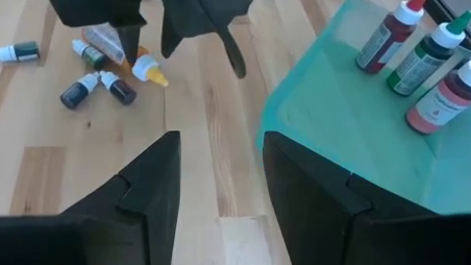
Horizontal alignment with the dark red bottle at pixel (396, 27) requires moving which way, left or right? Right
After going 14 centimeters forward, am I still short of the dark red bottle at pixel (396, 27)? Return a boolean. True
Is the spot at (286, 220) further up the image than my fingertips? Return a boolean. False
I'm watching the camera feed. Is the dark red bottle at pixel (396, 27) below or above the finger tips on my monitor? Above
